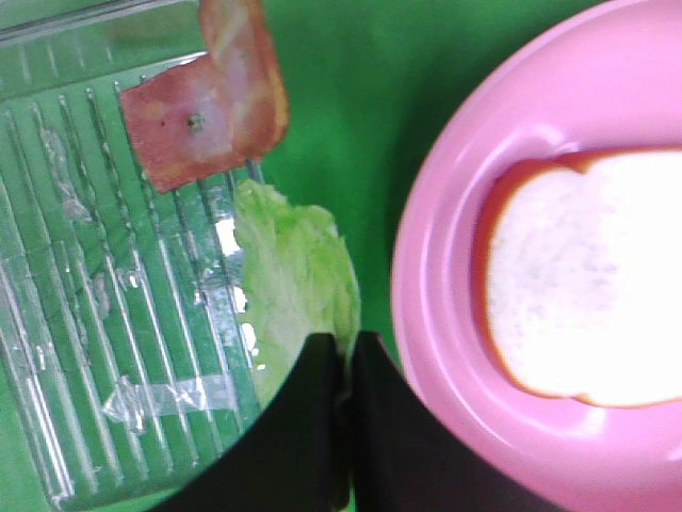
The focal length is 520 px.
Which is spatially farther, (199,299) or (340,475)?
(199,299)

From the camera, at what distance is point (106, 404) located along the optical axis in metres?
0.222

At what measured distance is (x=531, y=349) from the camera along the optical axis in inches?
8.02

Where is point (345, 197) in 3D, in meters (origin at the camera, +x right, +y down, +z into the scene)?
(0.003, -0.014, 0.217)

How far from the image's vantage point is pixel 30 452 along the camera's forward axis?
0.224m

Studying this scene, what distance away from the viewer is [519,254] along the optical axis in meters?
0.199

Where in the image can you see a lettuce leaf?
(299, 280)

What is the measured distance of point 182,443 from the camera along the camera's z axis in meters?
0.226

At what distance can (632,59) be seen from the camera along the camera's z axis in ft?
0.660

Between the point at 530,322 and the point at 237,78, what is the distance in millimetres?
141

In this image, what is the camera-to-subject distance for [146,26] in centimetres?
20.5

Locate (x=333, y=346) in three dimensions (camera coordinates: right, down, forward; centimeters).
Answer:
(-0.1, 2.4, 10.9)

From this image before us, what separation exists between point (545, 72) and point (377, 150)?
0.068m

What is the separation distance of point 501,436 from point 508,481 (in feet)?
0.556

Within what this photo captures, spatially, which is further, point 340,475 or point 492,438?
point 492,438

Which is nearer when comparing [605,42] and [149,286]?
[605,42]

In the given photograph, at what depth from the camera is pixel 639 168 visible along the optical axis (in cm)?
19.5

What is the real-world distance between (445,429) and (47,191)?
0.634 ft
